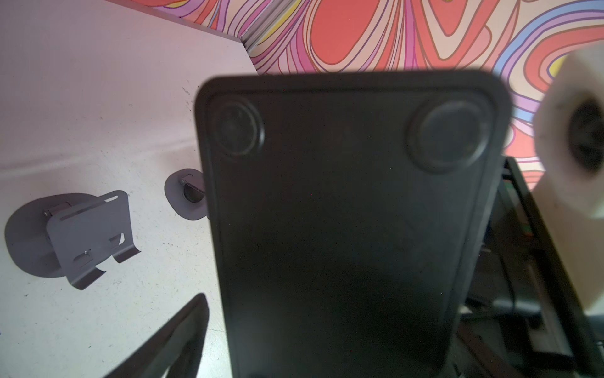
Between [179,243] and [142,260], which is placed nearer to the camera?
[142,260]

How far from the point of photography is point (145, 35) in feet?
1.293

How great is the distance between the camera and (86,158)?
26.4 cm

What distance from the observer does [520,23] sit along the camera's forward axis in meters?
0.455

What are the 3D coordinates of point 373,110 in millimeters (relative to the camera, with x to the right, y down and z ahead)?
(15, -15, 44)

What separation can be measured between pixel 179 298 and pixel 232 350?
0.274 m

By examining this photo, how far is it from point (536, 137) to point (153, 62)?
51.4 cm

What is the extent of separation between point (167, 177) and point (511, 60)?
0.747 m

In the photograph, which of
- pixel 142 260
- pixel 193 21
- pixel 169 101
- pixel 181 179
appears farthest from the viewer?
pixel 193 21

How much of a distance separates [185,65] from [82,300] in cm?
41.9

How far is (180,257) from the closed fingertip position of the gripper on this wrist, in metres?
0.285

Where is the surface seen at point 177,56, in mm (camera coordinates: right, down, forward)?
(-261, -251, 438)

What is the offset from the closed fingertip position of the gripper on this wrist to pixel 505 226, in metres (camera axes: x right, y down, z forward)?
(0.103, -0.031, 0.012)

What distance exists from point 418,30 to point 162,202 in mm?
667

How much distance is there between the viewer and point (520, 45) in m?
0.464

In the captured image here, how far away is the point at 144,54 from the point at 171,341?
47.4 centimetres

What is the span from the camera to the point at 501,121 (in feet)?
0.132

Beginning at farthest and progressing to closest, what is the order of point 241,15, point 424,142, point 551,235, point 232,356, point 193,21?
1. point 241,15
2. point 193,21
3. point 551,235
4. point 232,356
5. point 424,142

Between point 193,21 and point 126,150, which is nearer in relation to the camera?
point 126,150

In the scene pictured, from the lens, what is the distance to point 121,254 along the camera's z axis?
23.4 centimetres

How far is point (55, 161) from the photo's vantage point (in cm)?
24.2

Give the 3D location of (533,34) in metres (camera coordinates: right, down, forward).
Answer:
(0.495, -0.304, 0.452)

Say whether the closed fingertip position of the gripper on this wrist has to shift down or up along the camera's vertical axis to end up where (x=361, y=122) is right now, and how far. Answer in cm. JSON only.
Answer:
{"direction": "up", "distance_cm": 6.3}

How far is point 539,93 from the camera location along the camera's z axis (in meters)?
0.476

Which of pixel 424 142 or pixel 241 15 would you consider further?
pixel 241 15

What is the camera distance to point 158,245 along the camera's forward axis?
294 millimetres

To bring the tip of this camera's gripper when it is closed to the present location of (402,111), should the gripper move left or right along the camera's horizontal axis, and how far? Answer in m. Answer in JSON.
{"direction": "right", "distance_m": 0.020}
